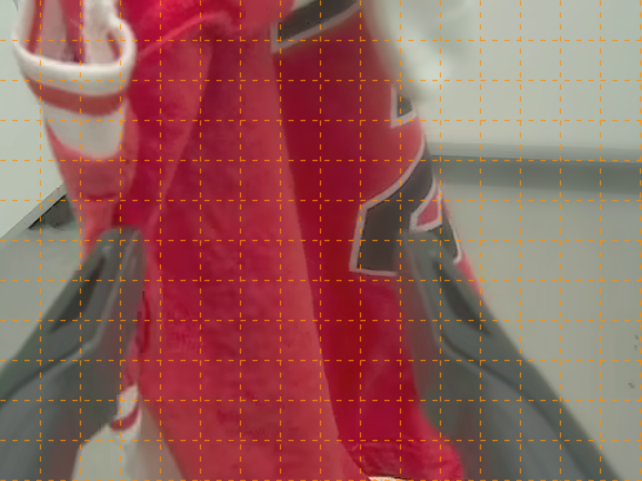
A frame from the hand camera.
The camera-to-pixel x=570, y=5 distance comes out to twenty-nine inches.
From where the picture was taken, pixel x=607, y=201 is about thirty-four inches away.
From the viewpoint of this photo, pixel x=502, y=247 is thirty-three inches away.
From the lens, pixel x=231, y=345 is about five inches away.
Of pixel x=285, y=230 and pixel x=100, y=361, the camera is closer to pixel x=100, y=361.
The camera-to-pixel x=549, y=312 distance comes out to twenty-nine inches.
